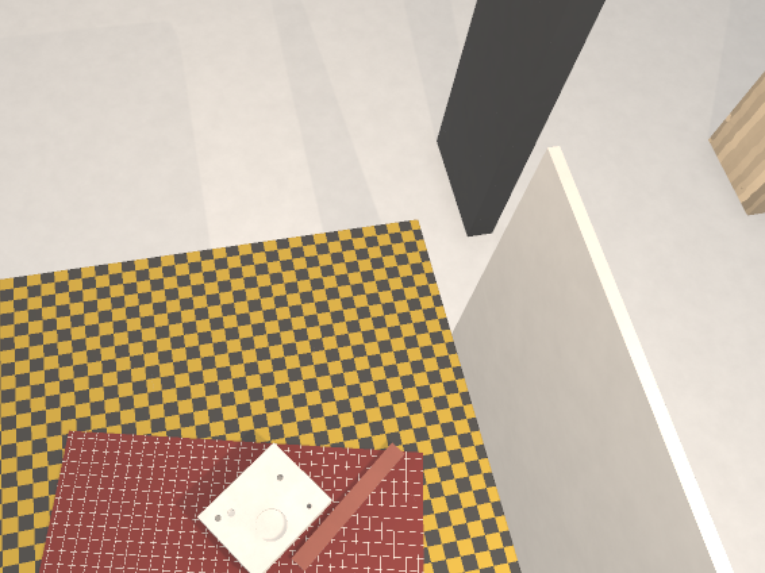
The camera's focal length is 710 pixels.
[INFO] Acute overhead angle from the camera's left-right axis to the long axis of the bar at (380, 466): 50 deg
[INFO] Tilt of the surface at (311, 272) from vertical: 90 deg
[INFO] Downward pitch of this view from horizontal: 62 deg
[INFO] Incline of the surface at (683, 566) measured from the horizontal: 90 deg
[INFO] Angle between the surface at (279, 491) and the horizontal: 0 deg
